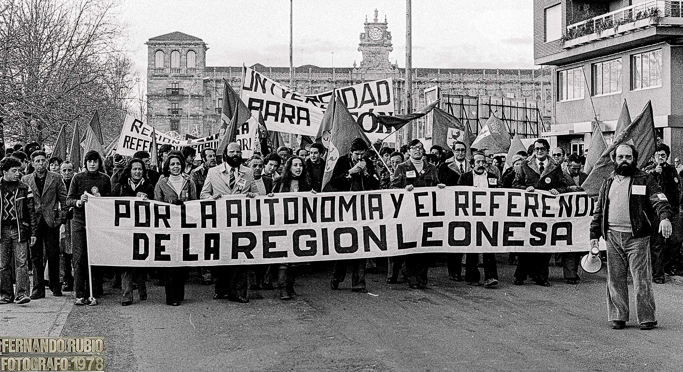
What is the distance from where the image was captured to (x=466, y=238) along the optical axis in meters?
10.1

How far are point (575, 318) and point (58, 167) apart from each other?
7.20 m

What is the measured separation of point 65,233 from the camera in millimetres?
9648

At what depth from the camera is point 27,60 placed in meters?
21.5

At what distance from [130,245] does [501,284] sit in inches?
178

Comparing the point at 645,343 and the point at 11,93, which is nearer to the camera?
the point at 645,343

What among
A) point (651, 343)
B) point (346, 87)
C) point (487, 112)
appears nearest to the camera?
point (651, 343)

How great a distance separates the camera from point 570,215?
10570 mm

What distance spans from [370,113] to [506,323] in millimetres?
7623

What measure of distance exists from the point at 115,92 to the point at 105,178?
24.8 meters

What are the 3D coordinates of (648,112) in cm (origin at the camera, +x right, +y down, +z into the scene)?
(370, -88, 995)

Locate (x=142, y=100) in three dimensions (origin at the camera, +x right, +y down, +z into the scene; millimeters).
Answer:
(-7981, -3429, 33188)

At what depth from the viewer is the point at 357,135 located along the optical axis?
438 inches

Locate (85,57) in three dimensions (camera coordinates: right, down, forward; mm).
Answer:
(-8375, -4216, 27062)

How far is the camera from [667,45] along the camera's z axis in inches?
1193

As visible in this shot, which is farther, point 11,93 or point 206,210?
point 11,93

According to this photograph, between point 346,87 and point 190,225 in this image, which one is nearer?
point 190,225

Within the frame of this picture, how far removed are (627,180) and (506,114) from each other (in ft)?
93.4

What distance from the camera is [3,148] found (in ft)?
47.9

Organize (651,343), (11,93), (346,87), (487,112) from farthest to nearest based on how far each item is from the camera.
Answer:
(487,112), (11,93), (346,87), (651,343)

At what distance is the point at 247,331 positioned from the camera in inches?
301

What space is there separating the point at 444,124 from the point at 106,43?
1533cm

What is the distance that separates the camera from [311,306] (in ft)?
29.1
